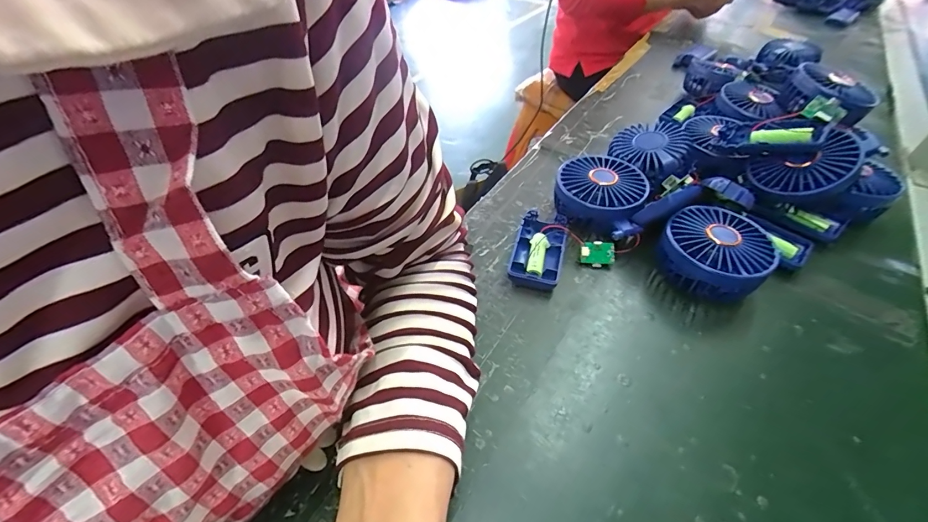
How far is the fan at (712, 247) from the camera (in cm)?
36.8
